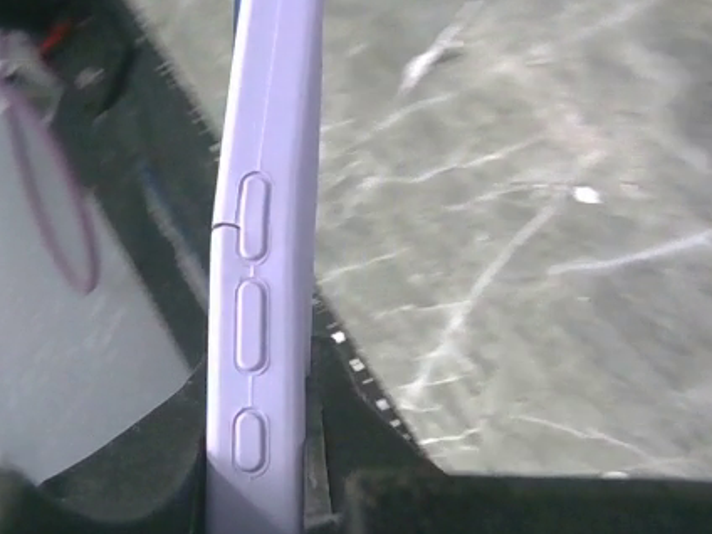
<question>Which one is farther, camera-wise: the point at (91, 309) or the point at (282, 143)?</question>
<answer>The point at (91, 309)</answer>
<question>Quick one: depth of the point at (2, 246)?</question>
<answer>23.3 inches</answer>
<question>Measure the straight-line distance from the point at (282, 143) to the point at (212, 128).</question>
<answer>12.2 inches</answer>
<question>Report the point-to-point distance between the point at (2, 246) and the point at (91, 309).</question>
<answer>5.8 inches</answer>
<question>Tell me how far into the scene the point at (654, 165) sits, measured from the camera.</question>
<answer>9.8 inches</answer>
<question>Could you check which is nearer to the camera, the point at (464, 449) or the point at (212, 128)?</question>
<answer>The point at (464, 449)</answer>
<question>Let me know the depth of the point at (437, 447).</question>
<answer>12.9 inches</answer>
